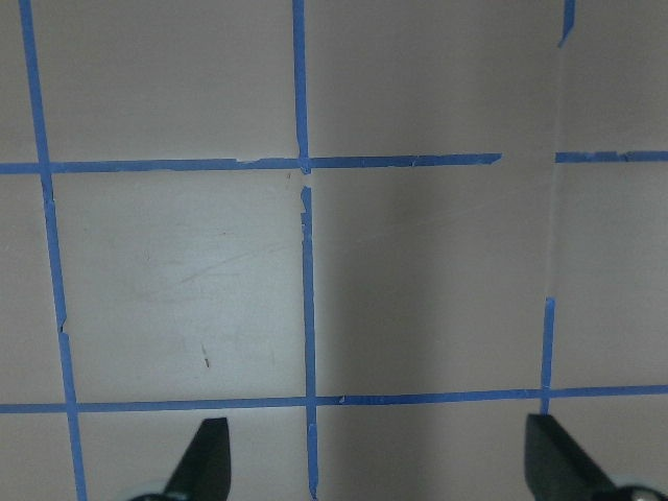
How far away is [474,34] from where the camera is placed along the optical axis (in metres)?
0.434

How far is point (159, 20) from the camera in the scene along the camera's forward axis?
42.5cm

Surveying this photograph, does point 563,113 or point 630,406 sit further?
point 630,406

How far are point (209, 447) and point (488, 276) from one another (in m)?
0.393

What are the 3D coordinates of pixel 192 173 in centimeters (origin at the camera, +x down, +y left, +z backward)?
(-7.3, 13.4, -44.9)

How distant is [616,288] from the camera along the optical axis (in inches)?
18.89

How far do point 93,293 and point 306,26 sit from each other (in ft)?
1.049

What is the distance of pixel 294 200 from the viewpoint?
0.456 metres

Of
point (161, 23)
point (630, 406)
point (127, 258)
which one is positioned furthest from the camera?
point (630, 406)

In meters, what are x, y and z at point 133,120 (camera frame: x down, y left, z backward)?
(-0.120, 0.185, -0.439)

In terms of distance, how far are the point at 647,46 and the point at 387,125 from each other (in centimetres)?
24.7

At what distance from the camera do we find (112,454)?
496 millimetres

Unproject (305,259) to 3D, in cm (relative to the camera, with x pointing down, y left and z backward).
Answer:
(0.7, 3.0, -46.6)

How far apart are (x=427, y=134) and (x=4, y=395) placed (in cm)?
48.7

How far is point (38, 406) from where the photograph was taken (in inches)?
19.08

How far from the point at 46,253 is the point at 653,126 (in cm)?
58.5

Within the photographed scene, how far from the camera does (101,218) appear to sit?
17.87 inches

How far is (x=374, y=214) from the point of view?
1.511ft

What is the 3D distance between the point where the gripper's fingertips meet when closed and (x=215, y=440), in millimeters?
54

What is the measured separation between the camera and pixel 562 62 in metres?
0.440

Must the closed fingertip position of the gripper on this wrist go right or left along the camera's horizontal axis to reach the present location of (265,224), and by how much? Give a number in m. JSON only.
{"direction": "left", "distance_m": 0.080}

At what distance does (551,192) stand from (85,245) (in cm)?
44.6

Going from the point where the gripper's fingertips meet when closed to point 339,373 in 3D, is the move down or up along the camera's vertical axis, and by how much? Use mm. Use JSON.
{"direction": "down", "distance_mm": 64}

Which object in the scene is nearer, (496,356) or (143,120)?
(143,120)

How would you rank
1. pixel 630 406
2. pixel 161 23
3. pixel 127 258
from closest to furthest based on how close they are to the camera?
pixel 161 23, pixel 127 258, pixel 630 406

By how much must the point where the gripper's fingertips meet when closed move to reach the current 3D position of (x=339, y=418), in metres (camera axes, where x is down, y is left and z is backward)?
(0.112, 0.009, -0.336)

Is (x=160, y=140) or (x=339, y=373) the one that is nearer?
(x=160, y=140)
